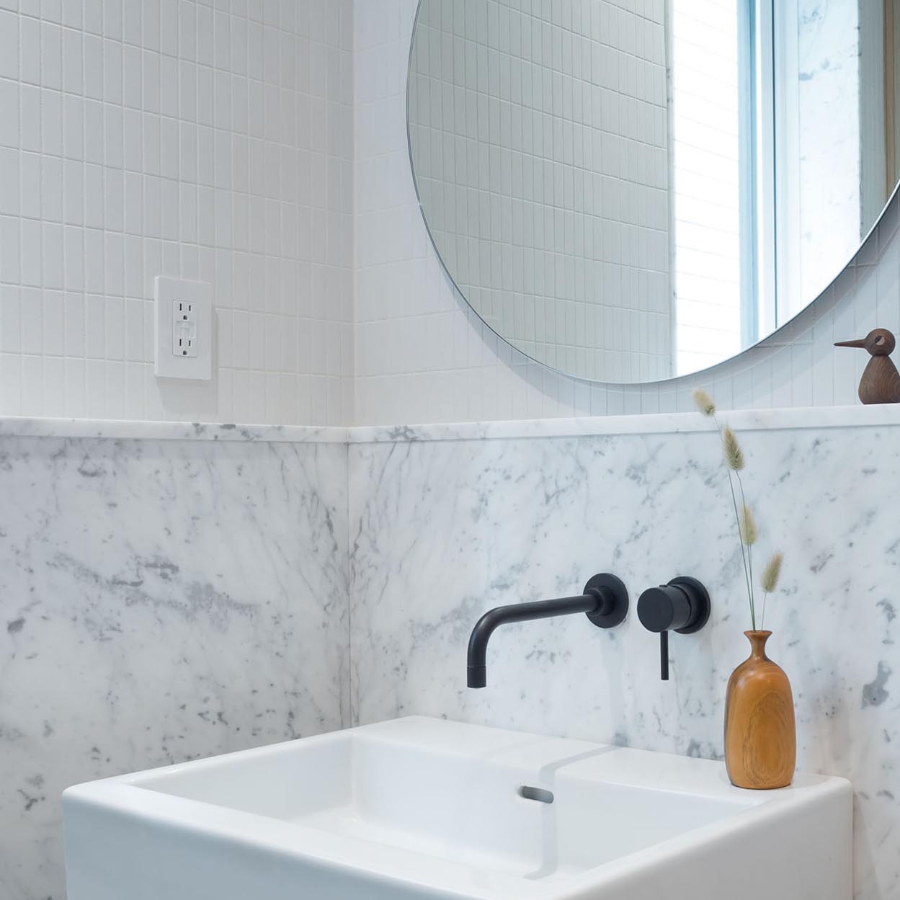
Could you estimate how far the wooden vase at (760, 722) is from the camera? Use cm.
188.4
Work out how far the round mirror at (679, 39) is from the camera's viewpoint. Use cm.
216.4
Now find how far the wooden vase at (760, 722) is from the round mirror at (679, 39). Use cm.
75.6
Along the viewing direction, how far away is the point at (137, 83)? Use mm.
2269
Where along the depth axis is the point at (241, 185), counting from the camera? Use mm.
2399
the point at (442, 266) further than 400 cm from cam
no
